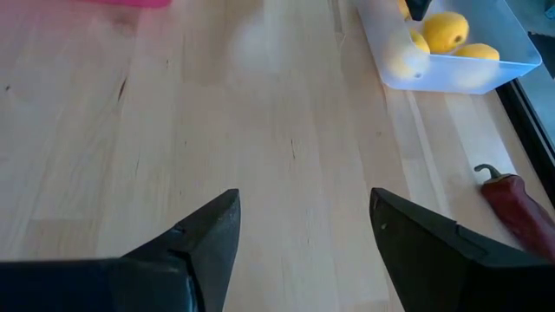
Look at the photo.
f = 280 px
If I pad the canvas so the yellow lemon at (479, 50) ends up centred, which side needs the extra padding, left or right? Right
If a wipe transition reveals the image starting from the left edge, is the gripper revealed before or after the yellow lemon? Before
